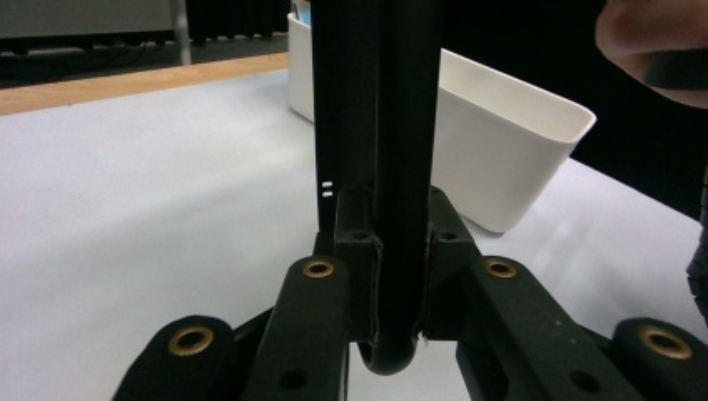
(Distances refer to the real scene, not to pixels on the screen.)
Compute the norm of the vector from the spot at pixel [94, 368] to the spot at pixel [490, 126].
About 26.7 centimeters
Identify whichever of the spot at pixel [576, 276] and the spot at pixel [383, 328] lies farther from the camera.
The spot at pixel [576, 276]
How long would a straight line from the spot at pixel [576, 276] to the spot at pixel [80, 251] be?
About 34.4 centimeters
How much greater is the camera distance to the spot at pixel [64, 19] than to the spot at pixel [80, 251]?
About 109.4 centimeters
what depth is the spot at pixel [490, 126] at
About 25.4 centimeters
Let me know the depth of the spot at pixel [94, 368].
About 16.8 centimeters
Please tell me the depth of the spot at pixel [323, 47] as seen from the camera.
About 11.2 centimeters
Any idea how far the spot at pixel [383, 328] is from the spot at pixel [323, 47]?
About 8.3 centimeters
